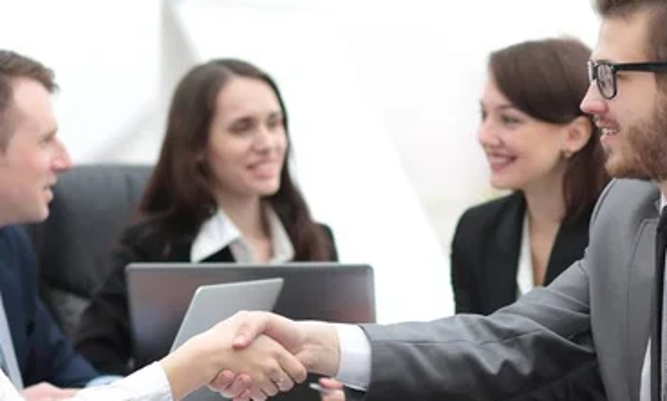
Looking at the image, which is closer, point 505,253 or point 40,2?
point 505,253

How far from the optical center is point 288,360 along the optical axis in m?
2.31

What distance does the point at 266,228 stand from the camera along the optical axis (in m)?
3.90

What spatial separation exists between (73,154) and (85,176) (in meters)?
1.23

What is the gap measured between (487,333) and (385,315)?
2.19 m

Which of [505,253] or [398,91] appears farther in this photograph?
[398,91]

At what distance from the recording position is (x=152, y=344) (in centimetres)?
282

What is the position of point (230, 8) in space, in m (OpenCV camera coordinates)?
(-0.34, -0.63, 5.19)

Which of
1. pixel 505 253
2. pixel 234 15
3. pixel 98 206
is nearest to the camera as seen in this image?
pixel 505 253

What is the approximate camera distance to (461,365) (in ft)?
8.07

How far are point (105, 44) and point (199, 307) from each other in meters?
3.28

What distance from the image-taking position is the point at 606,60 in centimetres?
243

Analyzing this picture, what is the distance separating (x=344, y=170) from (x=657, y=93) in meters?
2.84

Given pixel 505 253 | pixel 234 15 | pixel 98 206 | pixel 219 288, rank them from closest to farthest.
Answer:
pixel 219 288
pixel 505 253
pixel 98 206
pixel 234 15

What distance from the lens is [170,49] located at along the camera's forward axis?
5.17 meters

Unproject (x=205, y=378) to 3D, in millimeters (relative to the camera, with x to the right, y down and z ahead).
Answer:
(-175, 243, 2167)

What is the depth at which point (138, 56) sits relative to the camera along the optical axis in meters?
5.57

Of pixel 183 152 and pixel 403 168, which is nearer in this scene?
pixel 183 152

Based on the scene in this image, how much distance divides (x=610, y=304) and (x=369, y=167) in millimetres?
2804

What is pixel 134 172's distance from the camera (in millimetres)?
4291

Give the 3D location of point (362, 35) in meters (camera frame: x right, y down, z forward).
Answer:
(0.10, -0.59, 5.70)

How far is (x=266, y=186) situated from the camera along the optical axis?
3847 millimetres

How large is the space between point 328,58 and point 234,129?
1.55 meters
